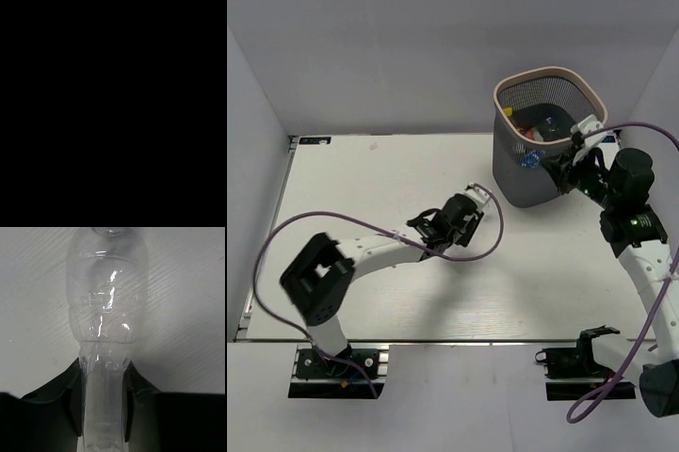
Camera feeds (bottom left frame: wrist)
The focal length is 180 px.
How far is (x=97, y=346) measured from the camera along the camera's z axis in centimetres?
16.3

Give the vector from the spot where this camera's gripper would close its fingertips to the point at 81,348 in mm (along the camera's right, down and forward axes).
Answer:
(-24, -10, 26)

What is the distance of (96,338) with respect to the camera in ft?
0.537

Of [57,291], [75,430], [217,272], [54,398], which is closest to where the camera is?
[54,398]

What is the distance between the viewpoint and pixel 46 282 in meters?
0.183

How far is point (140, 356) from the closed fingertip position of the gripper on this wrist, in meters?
0.040

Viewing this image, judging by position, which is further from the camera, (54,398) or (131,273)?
(131,273)

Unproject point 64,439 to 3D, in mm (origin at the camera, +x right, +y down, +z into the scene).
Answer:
(-20, 42, 76)

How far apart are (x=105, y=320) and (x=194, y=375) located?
95 mm

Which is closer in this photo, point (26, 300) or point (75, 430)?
point (75, 430)

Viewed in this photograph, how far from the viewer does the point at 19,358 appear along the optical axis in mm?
192

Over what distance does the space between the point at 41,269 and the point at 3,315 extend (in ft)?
0.208

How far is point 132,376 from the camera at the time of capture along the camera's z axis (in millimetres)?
100

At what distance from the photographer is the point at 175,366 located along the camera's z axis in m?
0.169

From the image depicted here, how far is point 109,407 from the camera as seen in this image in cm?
16.0

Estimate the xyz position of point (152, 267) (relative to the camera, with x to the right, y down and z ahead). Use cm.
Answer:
(3.6, -6.6, 16.7)

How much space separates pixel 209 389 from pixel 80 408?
123mm

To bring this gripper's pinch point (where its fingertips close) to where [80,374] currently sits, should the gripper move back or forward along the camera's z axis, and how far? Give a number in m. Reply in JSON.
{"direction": "back", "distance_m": 0.040}

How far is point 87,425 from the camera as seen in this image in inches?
6.29

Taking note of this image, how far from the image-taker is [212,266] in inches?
6.29

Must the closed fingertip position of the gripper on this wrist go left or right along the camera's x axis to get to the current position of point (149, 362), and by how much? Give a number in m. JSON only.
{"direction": "right", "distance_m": 0.040}

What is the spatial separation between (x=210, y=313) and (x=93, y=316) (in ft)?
0.340

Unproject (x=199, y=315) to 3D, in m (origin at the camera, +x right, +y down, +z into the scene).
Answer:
(0.078, -0.021, 0.163)

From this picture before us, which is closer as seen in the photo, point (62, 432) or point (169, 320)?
point (62, 432)

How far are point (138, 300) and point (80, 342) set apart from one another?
2.61 inches

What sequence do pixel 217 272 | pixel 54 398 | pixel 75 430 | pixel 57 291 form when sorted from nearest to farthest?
pixel 54 398 → pixel 75 430 → pixel 217 272 → pixel 57 291

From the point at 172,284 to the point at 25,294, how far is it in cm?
14.5
